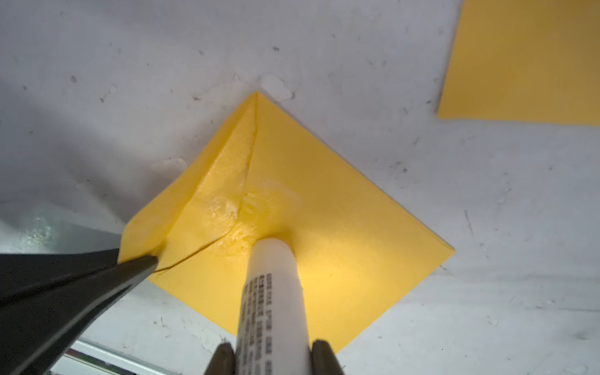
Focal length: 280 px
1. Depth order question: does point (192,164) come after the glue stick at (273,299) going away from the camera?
yes
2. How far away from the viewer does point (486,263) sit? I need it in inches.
about 5.5 inches
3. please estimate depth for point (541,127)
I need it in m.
about 0.118 metres
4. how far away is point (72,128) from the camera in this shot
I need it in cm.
about 11.7 centimetres
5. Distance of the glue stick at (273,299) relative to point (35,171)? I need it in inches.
about 5.0 inches
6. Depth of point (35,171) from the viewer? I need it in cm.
about 12.4 centimetres
